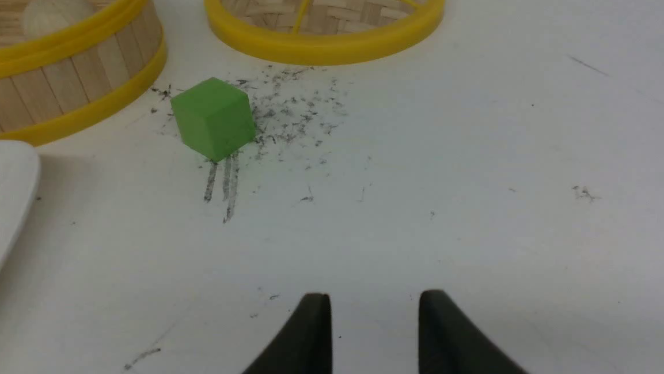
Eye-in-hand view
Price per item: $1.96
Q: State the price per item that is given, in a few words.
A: $1.96 per item
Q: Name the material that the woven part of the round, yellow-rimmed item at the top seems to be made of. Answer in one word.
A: Bamboo
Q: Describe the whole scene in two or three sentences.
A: A green cube sits on a white, scuffed surface with dark marks around it. Behind it are two round, yellow-rimmed steamer pieces, one of which holds a pale rounded item, and the edge of a white object shows at the left. Two dark gripper fingers reach in from the bottom.
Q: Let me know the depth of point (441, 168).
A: around 0.326 meters
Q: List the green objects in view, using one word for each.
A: Cube
